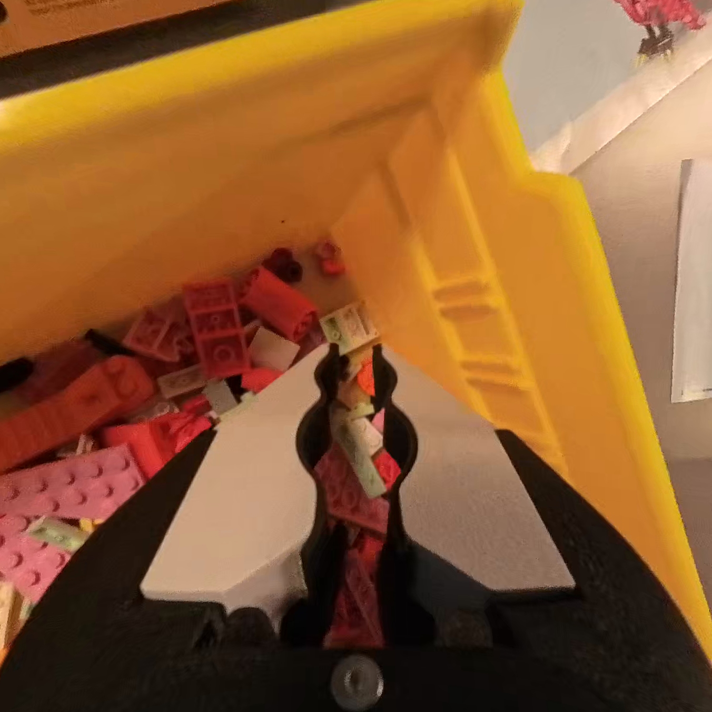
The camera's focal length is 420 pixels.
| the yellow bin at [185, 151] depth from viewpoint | 7.5 centimeters |
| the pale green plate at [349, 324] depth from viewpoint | 16.7 centimeters |
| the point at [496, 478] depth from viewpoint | 8.1 centimeters |
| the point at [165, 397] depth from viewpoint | 14.9 centimeters |
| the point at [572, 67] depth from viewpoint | 19.8 centimeters |
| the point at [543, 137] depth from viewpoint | 19.4 centimeters |
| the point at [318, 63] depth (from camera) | 6.9 centimeters |
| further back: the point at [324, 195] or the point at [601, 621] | the point at [324, 195] |
